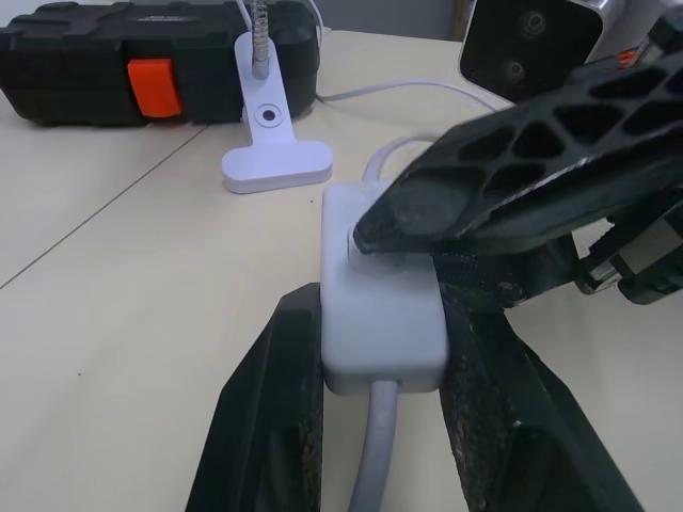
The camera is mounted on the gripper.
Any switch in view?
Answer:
Yes.
